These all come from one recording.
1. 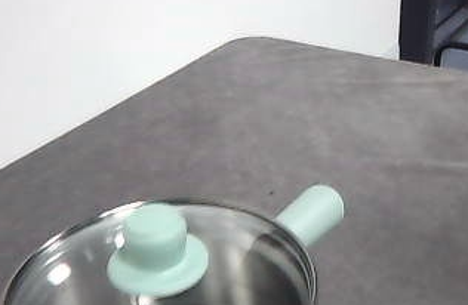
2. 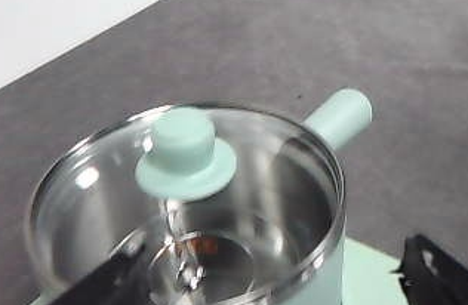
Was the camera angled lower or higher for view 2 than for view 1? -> Lower
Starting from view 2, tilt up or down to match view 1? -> Up
